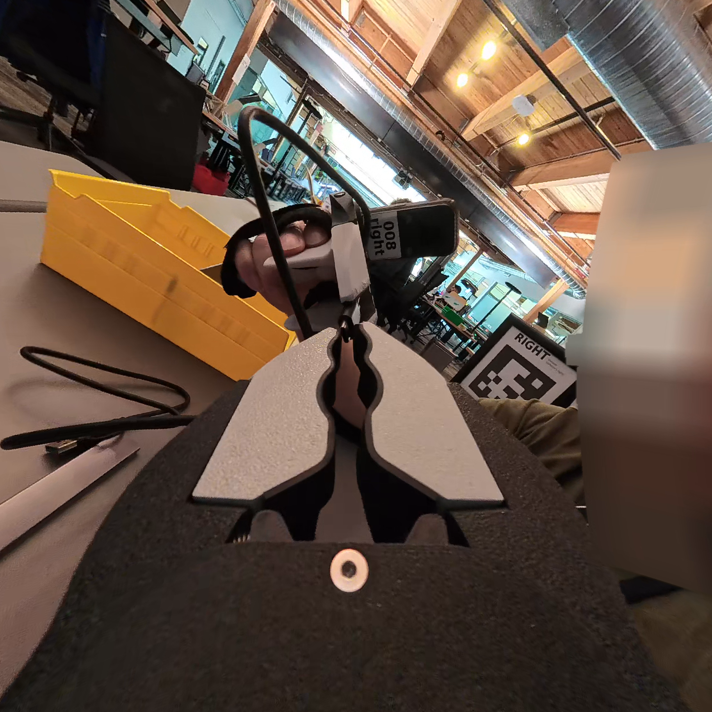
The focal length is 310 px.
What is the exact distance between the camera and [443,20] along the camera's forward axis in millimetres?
3311

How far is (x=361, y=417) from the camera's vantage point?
0.46 metres

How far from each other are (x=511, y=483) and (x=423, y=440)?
2.0 centimetres

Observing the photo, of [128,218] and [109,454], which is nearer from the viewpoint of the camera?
[109,454]

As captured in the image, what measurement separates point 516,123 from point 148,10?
4.71m

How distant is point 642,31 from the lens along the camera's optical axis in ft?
5.55

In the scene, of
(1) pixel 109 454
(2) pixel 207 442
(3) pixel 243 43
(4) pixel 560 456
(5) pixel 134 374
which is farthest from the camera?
(3) pixel 243 43

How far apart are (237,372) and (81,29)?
3.19m

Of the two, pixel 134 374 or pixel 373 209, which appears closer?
pixel 373 209

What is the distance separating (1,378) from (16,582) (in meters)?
0.15

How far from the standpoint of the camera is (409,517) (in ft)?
0.23

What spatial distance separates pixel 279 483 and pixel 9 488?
23.2cm

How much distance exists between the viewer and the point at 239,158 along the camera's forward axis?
15.903 feet

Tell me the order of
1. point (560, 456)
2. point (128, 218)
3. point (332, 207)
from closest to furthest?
point (332, 207), point (560, 456), point (128, 218)

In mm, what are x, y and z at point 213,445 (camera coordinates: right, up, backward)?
(-33, -21, -74)

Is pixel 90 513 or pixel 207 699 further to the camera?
pixel 90 513

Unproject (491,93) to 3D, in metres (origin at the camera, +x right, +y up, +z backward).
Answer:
(1.920, 3.717, -4.416)

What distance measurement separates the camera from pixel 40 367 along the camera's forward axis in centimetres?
25.3

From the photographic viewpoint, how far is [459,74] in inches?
176.98

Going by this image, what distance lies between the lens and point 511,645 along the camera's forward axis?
4.3 cm

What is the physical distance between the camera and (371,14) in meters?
4.75

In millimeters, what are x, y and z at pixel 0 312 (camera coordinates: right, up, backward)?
(-308, 37, -268)

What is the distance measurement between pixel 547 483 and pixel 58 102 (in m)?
3.22
